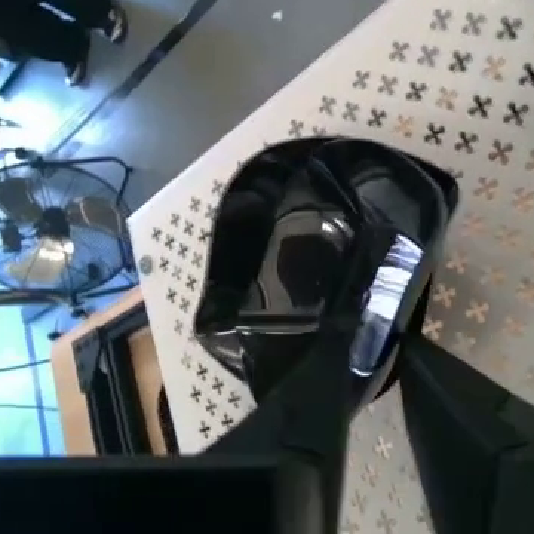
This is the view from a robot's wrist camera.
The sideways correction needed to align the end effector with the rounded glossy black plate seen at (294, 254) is 21 millimeters to the left.
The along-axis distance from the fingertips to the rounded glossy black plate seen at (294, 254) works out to 20 millimeters.
